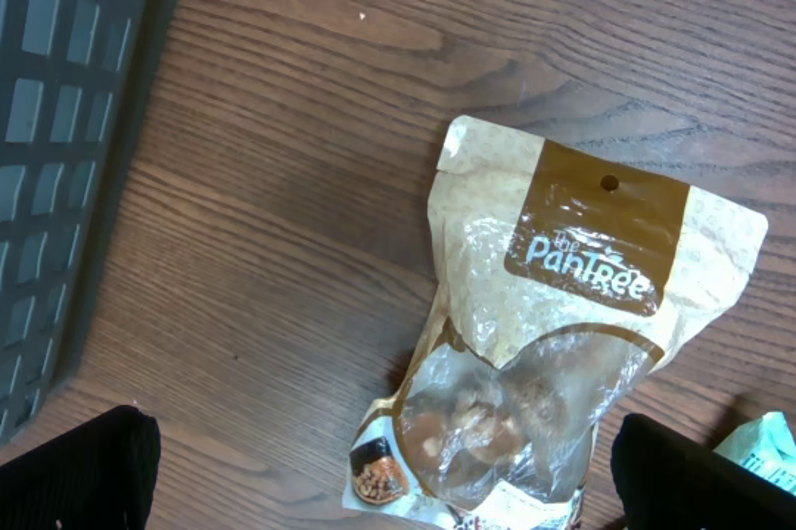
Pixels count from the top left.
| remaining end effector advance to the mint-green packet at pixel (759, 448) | 94 millimeters |
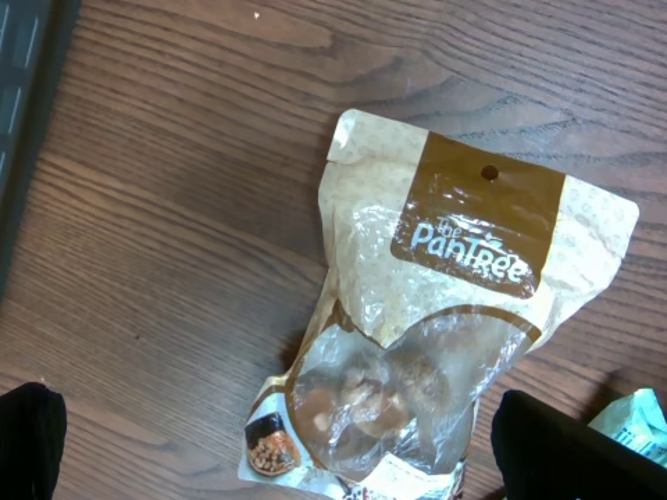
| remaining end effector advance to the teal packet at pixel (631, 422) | 94 millimeters |
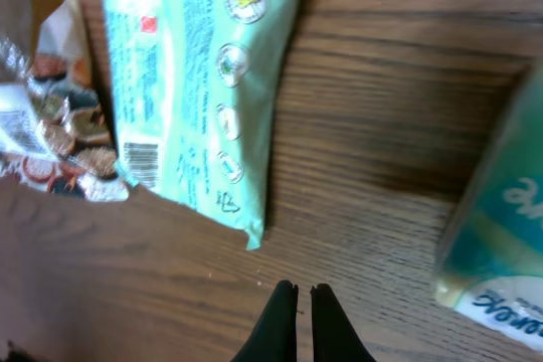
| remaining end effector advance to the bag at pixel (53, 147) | 77 millimeters |
